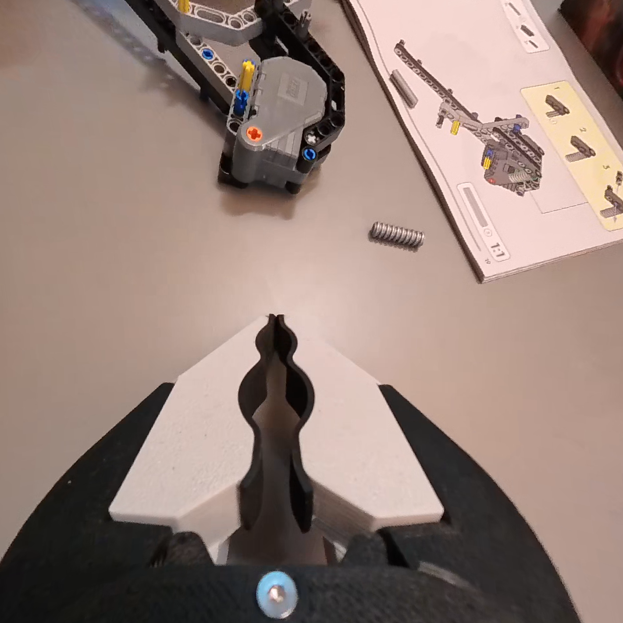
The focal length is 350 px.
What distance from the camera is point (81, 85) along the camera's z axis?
0.178 metres

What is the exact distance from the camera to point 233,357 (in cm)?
10.2

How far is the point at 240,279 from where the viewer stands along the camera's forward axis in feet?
0.524

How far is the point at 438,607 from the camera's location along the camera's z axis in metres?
0.046

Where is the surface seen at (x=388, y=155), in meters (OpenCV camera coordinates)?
(0.038, -0.081, 0.205)

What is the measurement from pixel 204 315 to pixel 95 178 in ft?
0.275

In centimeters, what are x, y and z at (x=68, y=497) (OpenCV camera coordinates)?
(-4.6, 3.5, 5.8)

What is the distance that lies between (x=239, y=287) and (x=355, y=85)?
14.2 cm

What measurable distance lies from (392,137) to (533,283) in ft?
0.351

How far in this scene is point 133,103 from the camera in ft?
0.594

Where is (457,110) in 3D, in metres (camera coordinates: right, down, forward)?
(0.080, -0.112, 0.226)

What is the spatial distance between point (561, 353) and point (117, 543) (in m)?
0.199

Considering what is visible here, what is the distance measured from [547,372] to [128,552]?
0.187 metres

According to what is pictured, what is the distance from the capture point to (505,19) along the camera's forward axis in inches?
10.31

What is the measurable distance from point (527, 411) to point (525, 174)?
132 mm

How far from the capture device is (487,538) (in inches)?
2.37

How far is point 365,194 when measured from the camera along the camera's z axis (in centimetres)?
19.2

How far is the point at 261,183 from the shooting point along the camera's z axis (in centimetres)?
18.1
